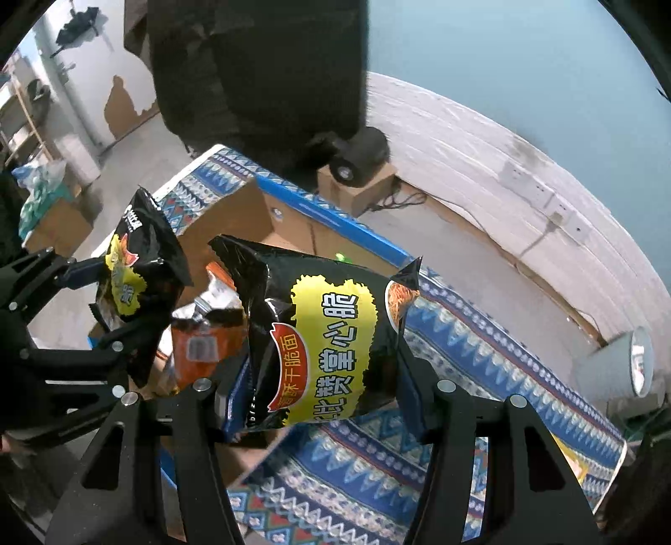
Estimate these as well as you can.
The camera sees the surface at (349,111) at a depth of 73.3 centimeters.
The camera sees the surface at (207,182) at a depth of 46.1 centimeters.
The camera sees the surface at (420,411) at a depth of 6.6 centimeters.
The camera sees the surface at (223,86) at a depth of 41.3 centimeters.
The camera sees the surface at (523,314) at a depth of 67.3 centimeters.
